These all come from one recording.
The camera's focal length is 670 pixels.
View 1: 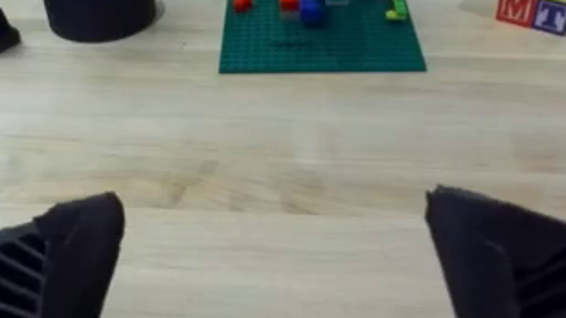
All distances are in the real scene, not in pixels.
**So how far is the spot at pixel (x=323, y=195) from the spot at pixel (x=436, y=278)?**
From the spot at pixel (x=323, y=195) to the spot at pixel (x=436, y=278) it is 87 millimetres.

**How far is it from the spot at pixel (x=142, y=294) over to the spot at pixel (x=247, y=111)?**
The real-world distance between the spot at pixel (x=142, y=294) and the spot at pixel (x=247, y=111) is approximately 173 millimetres.

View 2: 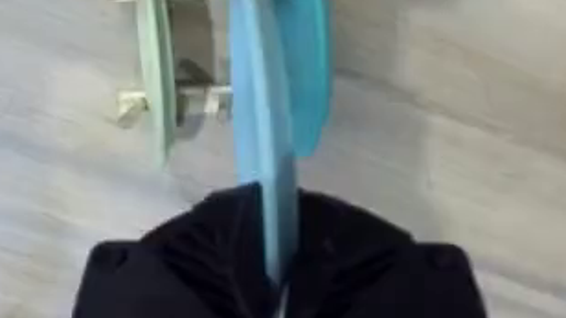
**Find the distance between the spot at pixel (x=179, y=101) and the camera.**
The spot at pixel (x=179, y=101) lies at roughly 398 millimetres from the camera.

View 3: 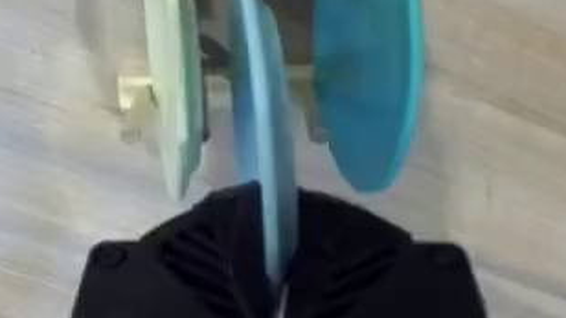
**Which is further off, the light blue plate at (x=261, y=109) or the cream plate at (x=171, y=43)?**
Of the light blue plate at (x=261, y=109) and the cream plate at (x=171, y=43), the one farther from the camera is the cream plate.

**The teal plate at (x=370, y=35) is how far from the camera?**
The z-distance from the camera to the teal plate at (x=370, y=35) is 242 millimetres.

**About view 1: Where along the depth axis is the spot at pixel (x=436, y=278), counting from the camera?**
The distance from the camera to the spot at pixel (x=436, y=278) is 365 millimetres.

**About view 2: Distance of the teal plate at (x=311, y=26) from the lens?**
The distance between the lens and the teal plate at (x=311, y=26) is 299 millimetres.

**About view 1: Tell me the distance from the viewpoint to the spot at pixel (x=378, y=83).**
The scene depth at the spot at pixel (x=378, y=83) is 509 millimetres.

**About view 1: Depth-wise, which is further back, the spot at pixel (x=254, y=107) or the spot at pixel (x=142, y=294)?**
Measured from the camera, the farther of the spot at pixel (x=254, y=107) and the spot at pixel (x=142, y=294) is the spot at pixel (x=254, y=107).

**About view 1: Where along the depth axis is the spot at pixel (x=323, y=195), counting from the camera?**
The range from the camera to the spot at pixel (x=323, y=195) is 415 millimetres.

